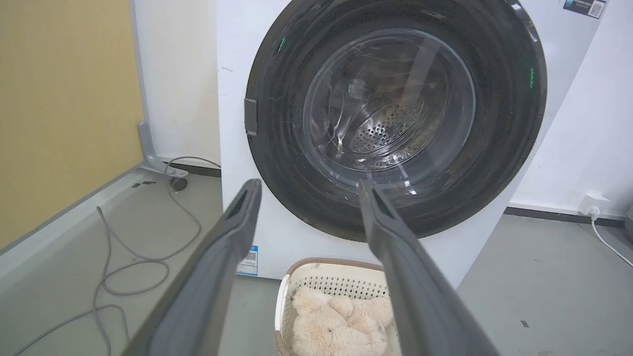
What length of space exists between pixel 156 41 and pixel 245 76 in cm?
73.8

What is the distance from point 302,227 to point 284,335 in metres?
0.210

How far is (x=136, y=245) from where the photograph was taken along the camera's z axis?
2.418ft

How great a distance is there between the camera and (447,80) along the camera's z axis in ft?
1.392

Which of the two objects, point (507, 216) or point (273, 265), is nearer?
point (273, 265)

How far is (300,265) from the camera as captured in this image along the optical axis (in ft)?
1.822

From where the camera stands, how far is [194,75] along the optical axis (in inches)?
36.44

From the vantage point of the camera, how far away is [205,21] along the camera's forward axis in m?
0.833

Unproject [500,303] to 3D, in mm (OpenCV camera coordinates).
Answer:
(540, 370, 706)

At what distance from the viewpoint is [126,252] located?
0.710 metres

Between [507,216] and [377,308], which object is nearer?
[377,308]

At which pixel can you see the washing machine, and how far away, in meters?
(231, 123), 0.451 meters

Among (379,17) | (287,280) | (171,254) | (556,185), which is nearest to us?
(379,17)

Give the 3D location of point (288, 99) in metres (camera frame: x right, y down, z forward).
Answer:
(-0.047, -0.135, 0.416)

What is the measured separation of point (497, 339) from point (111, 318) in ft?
3.054

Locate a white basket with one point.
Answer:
(284, 298)

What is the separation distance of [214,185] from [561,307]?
1.294 metres

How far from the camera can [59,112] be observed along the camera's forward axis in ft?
2.112

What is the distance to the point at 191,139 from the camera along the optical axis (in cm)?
105.9
